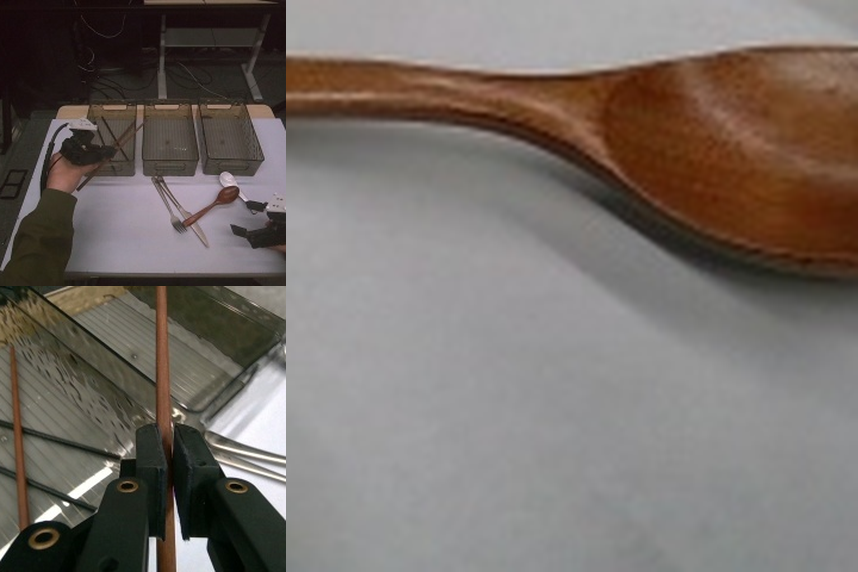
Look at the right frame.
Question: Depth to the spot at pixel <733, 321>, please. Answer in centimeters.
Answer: 15 cm.

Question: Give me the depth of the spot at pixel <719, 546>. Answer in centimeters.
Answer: 13 cm.

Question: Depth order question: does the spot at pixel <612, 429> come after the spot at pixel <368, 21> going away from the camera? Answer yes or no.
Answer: No.

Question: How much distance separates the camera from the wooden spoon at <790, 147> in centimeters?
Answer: 15 cm.

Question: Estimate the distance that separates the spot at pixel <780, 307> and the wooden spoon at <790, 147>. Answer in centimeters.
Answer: 2 cm.

